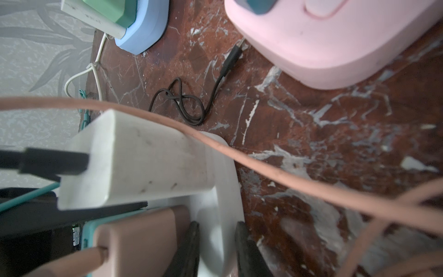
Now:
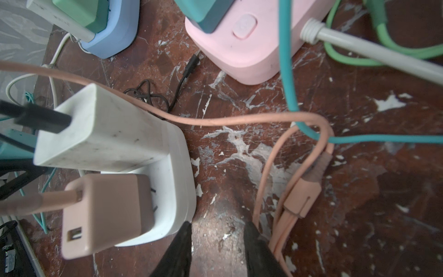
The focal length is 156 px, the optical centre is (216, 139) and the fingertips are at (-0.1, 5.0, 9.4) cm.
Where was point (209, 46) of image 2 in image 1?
[260, 34]
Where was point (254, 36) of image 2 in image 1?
[347, 13]
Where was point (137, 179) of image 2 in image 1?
[174, 217]
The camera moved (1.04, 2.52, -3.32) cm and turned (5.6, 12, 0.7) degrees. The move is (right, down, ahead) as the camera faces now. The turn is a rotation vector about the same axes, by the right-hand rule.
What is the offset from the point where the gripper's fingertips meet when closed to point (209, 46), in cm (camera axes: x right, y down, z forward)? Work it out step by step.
Match in image 1: (260, 34)
Lens distortion: small
Corrected for the turn = (260, 34) rotated by (-5.6, -12, -0.7) degrees = (224, 58)
Disparity in x = 224 − 209 = 15 px
Pixels from centre = 224 − 216 = 8 px
Depth = (focal length × move right − pixels from centre × move ahead) / disparity = (156 × 1.04 − 8 × (-3.32)) / 15 = (162.24 − (-26.56)) / 15 = 188.8 / 15 = 12.6 cm
Right of the camera ≈ -0.6 cm
Down from the camera ≈ -7.0 cm
Offset = (right, down, depth) − fingertips = (-0.6, -7.0, 12.6) − (-0.1, 5.0, 9.4) = (-0.5, -12.0, 3.2) cm
Between the fingers? no
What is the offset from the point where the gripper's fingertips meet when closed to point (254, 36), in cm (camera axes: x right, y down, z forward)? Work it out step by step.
Match in image 1: (347, 13)
Lens distortion: small
Corrected for the turn = (347, 13) rotated by (-5.6, -12, -0.7) degrees = (292, 49)
Disparity in x = 292 − 254 = 38 px
Pixels from centre = 292 − 216 = 76 px
Depth = (focal length × move right − pixels from centre × move ahead) / disparity = (156 × 1.04 − 76 × (-3.32)) / 38 = (162.24 − (-252.32)) / 38 = 414.56 / 38 = 10.9 cm
Right of the camera ≈ 2.7 cm
Down from the camera ≈ -6.7 cm
Offset = (right, down, depth) − fingertips = (2.7, -6.7, 10.9) − (-0.1, 5.0, 9.4) = (2.8, -11.7, 1.5) cm
Between the fingers? no
